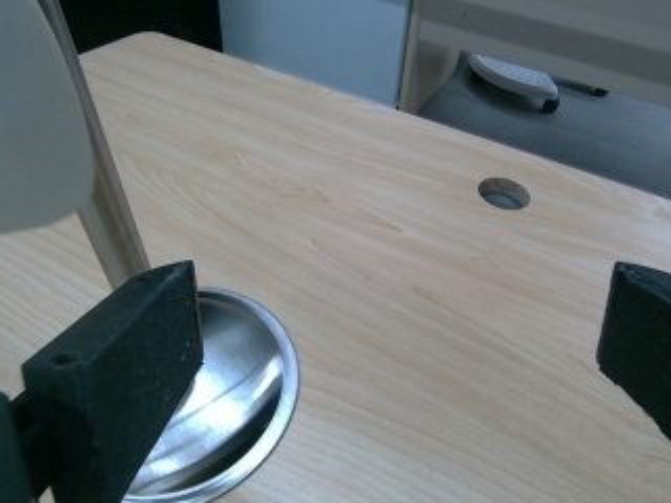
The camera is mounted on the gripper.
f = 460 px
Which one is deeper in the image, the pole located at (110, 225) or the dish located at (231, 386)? The dish
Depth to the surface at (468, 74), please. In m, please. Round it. 1.98 m
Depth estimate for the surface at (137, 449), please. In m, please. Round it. 0.07 m
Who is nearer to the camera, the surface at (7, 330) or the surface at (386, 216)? The surface at (7, 330)
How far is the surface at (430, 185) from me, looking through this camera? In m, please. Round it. 0.43 m
